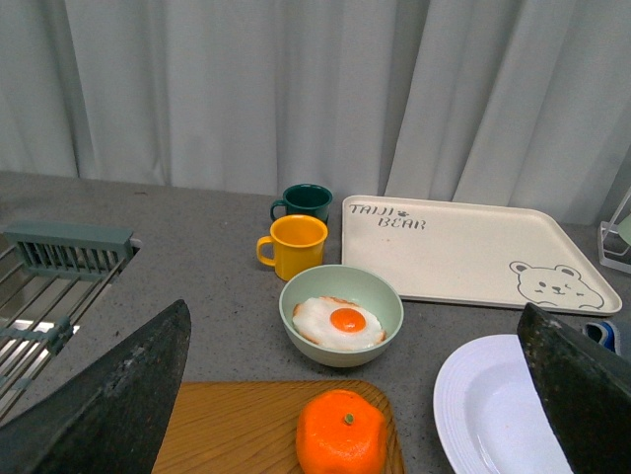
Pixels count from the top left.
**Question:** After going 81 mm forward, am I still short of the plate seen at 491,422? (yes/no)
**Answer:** yes

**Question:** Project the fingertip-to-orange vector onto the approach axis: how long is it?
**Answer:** 104 mm

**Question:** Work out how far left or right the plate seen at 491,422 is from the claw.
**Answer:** 160 mm to the right

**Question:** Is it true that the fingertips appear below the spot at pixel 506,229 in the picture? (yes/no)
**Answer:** yes

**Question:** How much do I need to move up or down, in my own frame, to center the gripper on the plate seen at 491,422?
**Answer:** 269 mm down

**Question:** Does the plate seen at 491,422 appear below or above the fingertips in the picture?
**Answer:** below

